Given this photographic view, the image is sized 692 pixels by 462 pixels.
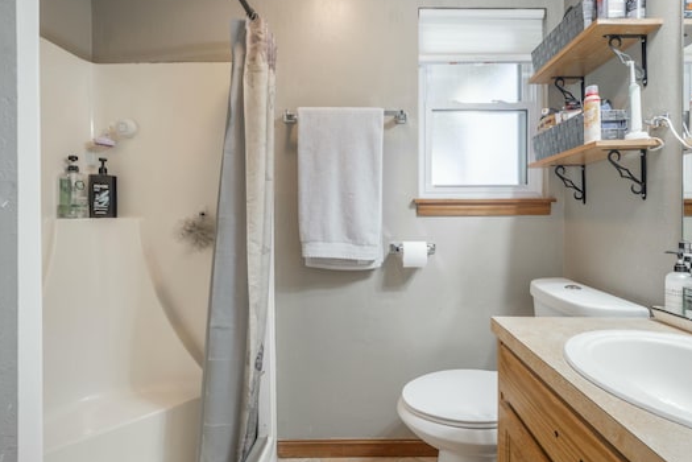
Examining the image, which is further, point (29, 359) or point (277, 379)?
point (277, 379)

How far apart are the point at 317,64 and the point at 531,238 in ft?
4.05

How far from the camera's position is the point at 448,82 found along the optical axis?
64.4 inches

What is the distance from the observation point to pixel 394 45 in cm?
153

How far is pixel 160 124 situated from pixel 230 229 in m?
0.87

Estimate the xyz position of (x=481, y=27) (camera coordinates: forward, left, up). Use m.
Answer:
(1.59, -0.64, 0.95)

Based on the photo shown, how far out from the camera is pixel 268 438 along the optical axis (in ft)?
5.14

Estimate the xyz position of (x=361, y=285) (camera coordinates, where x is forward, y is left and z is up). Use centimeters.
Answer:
(160, -8, -24)

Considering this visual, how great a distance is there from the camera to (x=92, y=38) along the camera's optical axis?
1732 millimetres

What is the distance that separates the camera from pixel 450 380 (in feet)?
4.30

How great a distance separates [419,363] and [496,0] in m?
1.66

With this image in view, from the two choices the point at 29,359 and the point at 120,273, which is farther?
the point at 120,273

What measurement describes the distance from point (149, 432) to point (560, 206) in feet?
6.06

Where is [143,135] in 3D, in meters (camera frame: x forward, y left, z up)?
(1.74, 0.94, 0.45)

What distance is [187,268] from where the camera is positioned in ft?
5.64

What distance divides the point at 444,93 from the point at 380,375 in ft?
4.40

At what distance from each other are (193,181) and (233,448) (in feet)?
3.69

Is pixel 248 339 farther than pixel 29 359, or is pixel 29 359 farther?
pixel 248 339

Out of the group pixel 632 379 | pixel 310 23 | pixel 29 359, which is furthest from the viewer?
pixel 310 23

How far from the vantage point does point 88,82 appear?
174 centimetres

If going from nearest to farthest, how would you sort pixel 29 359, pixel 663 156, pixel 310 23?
pixel 29 359 < pixel 663 156 < pixel 310 23

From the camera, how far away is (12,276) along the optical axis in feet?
1.79

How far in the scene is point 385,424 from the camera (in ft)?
5.29
